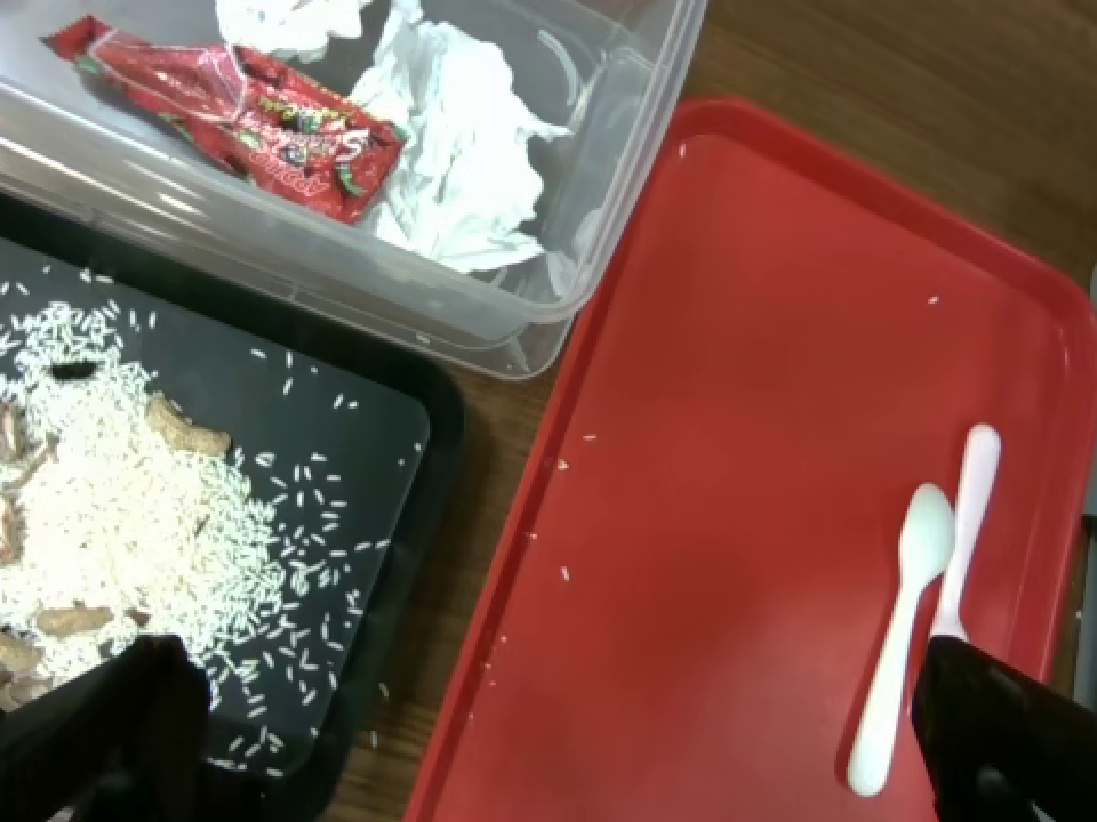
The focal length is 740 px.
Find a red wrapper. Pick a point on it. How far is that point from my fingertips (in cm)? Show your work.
Where the fingertips would meet: at (554, 675), depth ≈ 9.5 cm
Red wrapper: at (273, 124), depth ≈ 30.1 cm
Forward = object depth - fingertip depth = 30.1 - 9.5 = 20.6 cm
Right of the fingertips ≈ -11.7 cm
Down from the fingertips ≈ -15.1 cm
Total distance = √(forward² + right² + down²) = √(20.6² + (-11.7)² + (-15.1)²) = 28.1 cm
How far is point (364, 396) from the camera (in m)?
0.318
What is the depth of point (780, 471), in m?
0.369
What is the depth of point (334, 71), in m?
0.310
